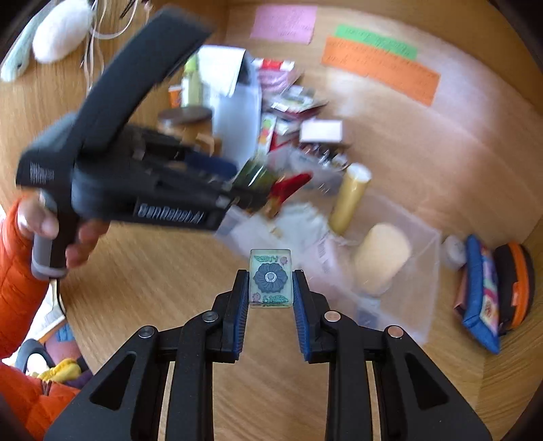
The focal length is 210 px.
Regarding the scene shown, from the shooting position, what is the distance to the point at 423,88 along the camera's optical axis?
0.690ft

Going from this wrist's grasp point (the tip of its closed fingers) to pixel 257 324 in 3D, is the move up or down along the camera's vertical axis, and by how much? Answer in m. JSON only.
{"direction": "down", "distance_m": 0.062}

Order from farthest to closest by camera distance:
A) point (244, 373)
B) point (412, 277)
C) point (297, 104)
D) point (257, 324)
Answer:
point (297, 104)
point (412, 277)
point (257, 324)
point (244, 373)

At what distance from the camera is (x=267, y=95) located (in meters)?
0.295

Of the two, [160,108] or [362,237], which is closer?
[362,237]

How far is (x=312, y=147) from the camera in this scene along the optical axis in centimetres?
33.3

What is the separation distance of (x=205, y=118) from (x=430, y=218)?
1.401 ft

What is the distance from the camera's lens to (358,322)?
15.8 centimetres

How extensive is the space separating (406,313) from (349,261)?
0.092 m

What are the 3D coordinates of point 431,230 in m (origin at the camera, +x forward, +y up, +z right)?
(0.212, -0.007, 0.212)

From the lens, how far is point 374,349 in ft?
0.200

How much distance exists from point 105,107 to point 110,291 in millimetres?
208

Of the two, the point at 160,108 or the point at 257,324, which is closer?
the point at 257,324

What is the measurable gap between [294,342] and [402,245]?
0.498 ft

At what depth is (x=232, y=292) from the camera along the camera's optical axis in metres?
0.097

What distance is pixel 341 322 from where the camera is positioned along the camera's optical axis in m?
0.073

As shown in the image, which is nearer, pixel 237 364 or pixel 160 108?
pixel 237 364

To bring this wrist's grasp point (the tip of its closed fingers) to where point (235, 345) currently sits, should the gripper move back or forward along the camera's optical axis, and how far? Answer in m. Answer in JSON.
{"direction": "back", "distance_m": 0.060}

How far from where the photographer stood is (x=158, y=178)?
0.306 feet

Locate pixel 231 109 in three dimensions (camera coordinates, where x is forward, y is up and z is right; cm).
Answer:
(32.8, 20.5, -6.5)

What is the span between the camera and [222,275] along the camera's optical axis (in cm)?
22.6

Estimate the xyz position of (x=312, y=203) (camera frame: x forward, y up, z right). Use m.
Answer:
(0.333, 0.036, 0.071)

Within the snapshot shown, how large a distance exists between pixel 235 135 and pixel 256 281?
1.014ft

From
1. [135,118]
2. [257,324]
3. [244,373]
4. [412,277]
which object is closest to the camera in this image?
[244,373]

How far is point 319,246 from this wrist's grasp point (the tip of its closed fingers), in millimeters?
81

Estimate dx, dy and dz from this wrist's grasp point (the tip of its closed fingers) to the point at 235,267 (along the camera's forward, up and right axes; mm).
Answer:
(106, -12, -38)

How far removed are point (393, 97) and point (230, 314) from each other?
15.00 inches
